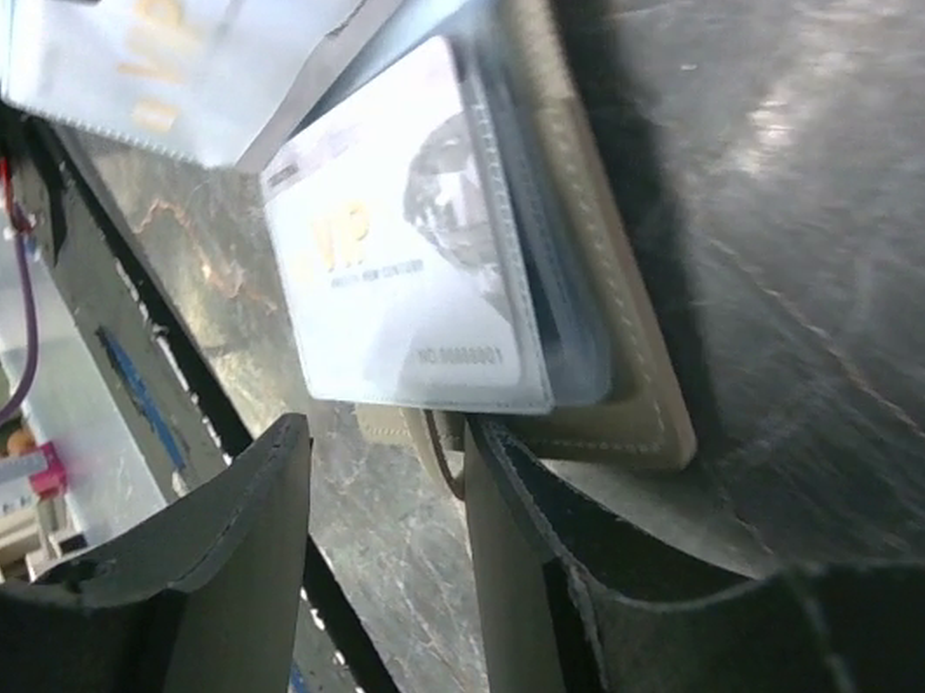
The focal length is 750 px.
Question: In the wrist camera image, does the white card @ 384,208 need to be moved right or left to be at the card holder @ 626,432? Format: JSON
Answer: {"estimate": "right"}

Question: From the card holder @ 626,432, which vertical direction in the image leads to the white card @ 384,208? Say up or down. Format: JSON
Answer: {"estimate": "up"}

